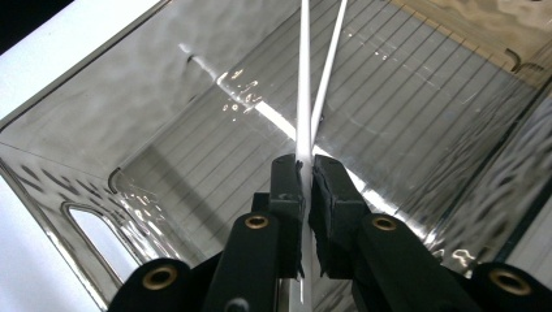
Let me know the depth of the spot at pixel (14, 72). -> From where the picture was taken, the spot at pixel (14, 72) is about 23 centimeters away.
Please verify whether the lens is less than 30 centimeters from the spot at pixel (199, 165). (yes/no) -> Yes
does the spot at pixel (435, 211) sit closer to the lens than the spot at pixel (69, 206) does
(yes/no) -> No
